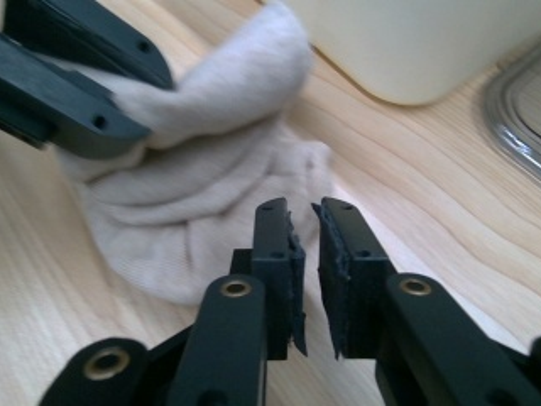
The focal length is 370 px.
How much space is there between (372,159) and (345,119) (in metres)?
0.022

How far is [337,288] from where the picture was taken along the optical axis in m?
0.068

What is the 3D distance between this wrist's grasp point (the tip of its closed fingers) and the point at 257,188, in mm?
18

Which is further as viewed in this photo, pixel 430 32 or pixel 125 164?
pixel 430 32

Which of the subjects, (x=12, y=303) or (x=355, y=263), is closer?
(x=355, y=263)

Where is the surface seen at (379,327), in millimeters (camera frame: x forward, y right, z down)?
(65, 19, 22)

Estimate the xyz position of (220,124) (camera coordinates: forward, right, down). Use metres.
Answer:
(0.103, -0.014, -0.022)

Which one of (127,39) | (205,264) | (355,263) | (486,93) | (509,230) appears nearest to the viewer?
(355,263)

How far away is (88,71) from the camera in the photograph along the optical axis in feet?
0.286

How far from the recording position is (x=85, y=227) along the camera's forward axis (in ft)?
0.417

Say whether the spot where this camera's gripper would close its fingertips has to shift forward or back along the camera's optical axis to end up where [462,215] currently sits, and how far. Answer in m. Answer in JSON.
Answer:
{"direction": "forward", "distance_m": 0.024}

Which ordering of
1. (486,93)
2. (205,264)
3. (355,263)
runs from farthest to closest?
(486,93) → (205,264) → (355,263)

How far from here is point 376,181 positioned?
5.59 inches

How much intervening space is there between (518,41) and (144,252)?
0.186 meters

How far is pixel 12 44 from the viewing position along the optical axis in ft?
0.241

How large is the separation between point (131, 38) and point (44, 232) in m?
0.076

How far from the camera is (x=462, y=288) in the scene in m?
0.123

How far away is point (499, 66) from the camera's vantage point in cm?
17.2

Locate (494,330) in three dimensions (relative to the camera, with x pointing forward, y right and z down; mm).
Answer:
(117, 72, 41)

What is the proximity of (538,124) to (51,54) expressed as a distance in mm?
181

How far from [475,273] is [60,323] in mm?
136

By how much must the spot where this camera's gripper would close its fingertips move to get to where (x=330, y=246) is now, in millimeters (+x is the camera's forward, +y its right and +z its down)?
(-37, 3, 2)

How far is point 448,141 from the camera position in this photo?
153mm

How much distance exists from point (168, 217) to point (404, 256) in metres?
0.081

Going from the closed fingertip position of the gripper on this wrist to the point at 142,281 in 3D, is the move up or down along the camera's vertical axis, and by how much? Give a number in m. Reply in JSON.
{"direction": "down", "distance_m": 0.018}

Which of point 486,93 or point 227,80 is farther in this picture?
point 486,93

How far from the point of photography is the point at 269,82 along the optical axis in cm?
10.1
